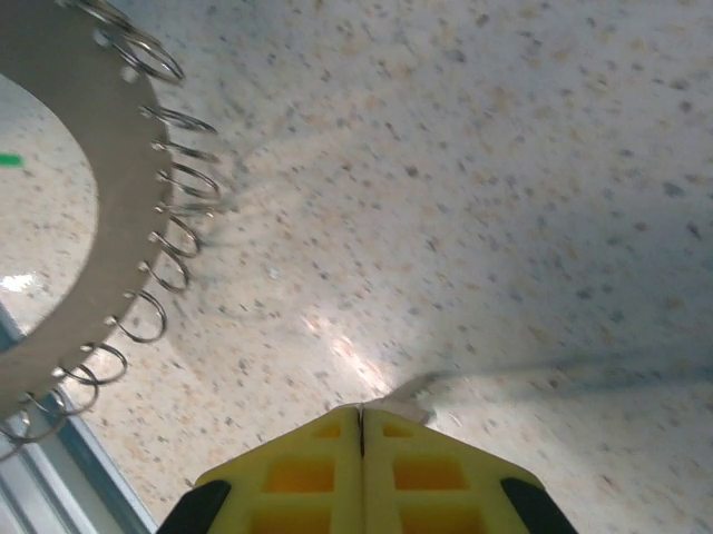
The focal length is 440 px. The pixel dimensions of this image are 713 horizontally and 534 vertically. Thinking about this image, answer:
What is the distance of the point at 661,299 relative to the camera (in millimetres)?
115

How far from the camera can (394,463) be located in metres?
0.069

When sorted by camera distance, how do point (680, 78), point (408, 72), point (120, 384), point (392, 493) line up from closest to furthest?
point (392, 493) < point (680, 78) < point (408, 72) < point (120, 384)

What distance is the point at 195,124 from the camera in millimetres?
172

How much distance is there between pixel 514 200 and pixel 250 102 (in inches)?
3.99

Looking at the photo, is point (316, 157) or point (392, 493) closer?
point (392, 493)

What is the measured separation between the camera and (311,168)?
0.503 feet

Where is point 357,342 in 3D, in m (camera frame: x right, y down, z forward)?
(0.000, 0.024, 0.150)

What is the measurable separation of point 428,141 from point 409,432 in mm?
92

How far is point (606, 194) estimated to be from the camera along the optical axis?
4.67 inches

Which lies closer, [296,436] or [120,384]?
[296,436]

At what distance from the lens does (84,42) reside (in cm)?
11.7

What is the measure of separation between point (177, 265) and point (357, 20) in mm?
116

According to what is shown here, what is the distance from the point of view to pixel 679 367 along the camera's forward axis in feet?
0.375

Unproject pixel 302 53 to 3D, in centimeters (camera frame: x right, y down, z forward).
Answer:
(-2.0, -7.6, 15.2)

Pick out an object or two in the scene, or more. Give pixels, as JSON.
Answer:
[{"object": "keyring", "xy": [117, 200]}]

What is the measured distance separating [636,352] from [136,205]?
15.5 cm

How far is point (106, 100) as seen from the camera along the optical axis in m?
0.125
